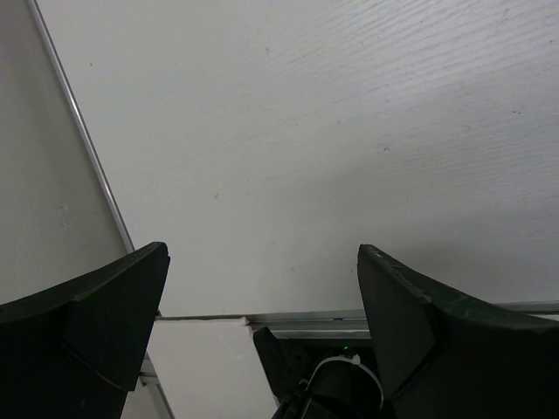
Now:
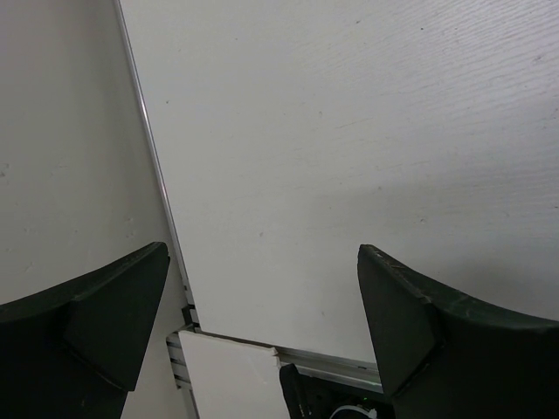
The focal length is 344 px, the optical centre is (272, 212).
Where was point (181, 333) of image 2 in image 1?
hidden
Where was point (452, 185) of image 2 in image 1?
[411, 106]
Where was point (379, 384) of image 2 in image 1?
[357, 331]
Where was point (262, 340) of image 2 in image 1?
[230, 312]
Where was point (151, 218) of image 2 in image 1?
[88, 204]
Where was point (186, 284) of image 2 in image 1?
hidden
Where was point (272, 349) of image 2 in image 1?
[243, 319]
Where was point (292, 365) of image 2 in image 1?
[265, 329]
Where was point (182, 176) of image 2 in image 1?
[118, 148]
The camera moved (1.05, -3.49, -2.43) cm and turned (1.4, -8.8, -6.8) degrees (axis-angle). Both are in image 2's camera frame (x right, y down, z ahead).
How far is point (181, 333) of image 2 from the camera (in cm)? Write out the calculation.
Same point in image 1: hidden, so can't triangulate
Depth by eye ≈ 51.3 cm
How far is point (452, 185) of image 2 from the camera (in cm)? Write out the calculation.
Same point in image 1: (411, 106)
Lens distortion: small
Without the rotation = (411, 106) rotated by (-1.4, 8.8, 6.8) degrees = (488, 129)
Disparity in y = 129 - 185 = -56 px
Pixels from centre = 129 - 212 = -83 px
Depth = (focal length × move down - pixels from centre × move ahead) / disparity = (344 × (-3.49) - (-83) × (-2.43)) / (-56) = (-1200.56 - 201.69) / (-56) = -1402.25 / (-56) = 25.0 cm
